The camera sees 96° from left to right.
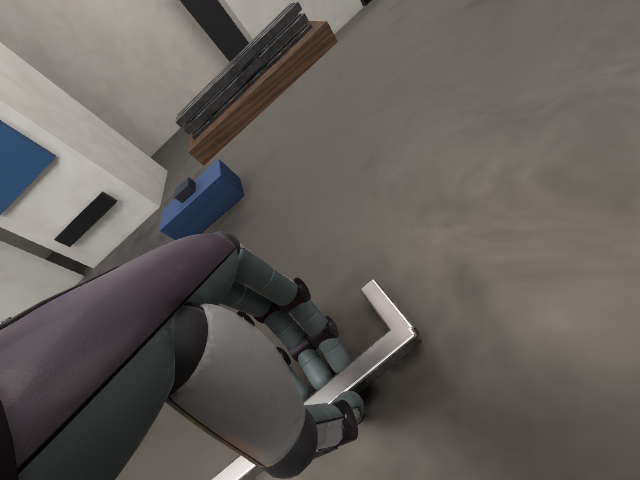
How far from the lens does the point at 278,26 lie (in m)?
2.399

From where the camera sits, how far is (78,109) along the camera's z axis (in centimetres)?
373.2

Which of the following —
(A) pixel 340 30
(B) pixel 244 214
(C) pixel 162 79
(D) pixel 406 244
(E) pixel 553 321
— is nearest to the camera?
(E) pixel 553 321

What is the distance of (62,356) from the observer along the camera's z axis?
2.02 inches

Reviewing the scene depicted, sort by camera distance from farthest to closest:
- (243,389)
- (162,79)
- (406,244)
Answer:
(162,79) → (406,244) → (243,389)

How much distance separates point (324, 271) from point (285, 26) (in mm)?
3099

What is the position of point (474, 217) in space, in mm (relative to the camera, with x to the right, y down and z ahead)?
(101, -15, 188)

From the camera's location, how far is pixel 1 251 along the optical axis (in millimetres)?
3405

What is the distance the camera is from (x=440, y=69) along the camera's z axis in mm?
303

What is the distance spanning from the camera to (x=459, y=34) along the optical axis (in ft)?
1.050

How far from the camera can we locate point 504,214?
0.177m

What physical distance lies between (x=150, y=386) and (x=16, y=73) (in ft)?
16.209

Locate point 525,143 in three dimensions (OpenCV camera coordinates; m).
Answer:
(0.141, -0.066, 0.196)

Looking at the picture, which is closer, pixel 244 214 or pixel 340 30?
pixel 244 214

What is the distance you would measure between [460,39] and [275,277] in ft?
1.112

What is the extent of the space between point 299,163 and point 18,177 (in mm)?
4232

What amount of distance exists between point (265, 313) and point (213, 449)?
0.117 meters

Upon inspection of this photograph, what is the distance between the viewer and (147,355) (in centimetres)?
6.2

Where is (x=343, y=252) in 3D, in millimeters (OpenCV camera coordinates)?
(19, 10, 238)

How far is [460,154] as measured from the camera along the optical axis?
22.4 centimetres

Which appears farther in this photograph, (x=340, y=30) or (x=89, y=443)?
(x=340, y=30)

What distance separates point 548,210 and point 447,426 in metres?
0.130

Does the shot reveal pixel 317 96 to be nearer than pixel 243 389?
No
